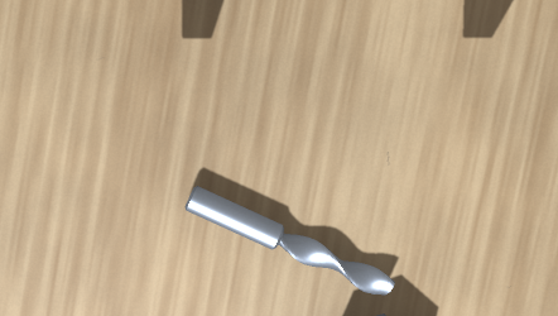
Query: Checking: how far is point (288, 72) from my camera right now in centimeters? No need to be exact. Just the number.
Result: 25
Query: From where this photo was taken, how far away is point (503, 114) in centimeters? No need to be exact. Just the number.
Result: 25
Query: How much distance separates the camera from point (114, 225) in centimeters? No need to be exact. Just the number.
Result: 25
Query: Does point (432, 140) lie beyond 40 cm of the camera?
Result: No
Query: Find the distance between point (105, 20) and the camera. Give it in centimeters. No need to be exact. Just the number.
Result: 24
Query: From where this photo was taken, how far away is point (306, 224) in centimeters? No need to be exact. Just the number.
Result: 25
